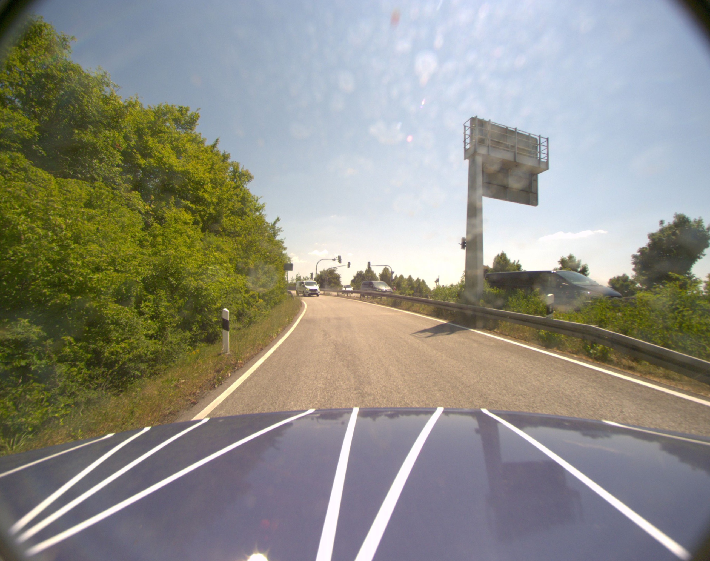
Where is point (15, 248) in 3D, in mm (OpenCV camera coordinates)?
(-4470, -462, 3267)

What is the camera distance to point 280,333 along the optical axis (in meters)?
8.66

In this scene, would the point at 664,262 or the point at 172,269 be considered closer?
the point at 172,269

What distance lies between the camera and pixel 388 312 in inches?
535

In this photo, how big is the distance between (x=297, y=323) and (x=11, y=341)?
7.92 meters

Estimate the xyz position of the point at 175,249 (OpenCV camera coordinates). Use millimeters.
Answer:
(-4072, -765, 5611)

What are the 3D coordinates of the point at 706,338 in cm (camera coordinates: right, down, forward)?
(670, 106, 478)

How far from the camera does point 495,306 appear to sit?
942 centimetres

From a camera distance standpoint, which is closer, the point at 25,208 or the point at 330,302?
the point at 25,208

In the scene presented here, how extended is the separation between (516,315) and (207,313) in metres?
9.04

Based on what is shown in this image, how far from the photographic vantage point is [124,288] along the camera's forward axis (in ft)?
13.1

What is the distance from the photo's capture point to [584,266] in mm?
37712

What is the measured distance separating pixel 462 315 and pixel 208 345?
27.4 ft

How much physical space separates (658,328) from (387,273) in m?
69.5

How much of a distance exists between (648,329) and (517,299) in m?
3.49

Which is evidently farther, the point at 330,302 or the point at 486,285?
the point at 330,302

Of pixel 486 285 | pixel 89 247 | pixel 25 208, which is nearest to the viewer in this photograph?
pixel 25 208

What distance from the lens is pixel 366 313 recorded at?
13.3 meters

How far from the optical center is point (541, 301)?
314 inches

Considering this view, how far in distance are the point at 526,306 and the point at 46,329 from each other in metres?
10.8

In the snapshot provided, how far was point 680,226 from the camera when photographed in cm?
2141

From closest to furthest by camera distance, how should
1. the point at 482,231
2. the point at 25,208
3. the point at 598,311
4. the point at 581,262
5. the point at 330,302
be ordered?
the point at 25,208
the point at 598,311
the point at 482,231
the point at 330,302
the point at 581,262

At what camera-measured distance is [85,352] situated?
3.71m
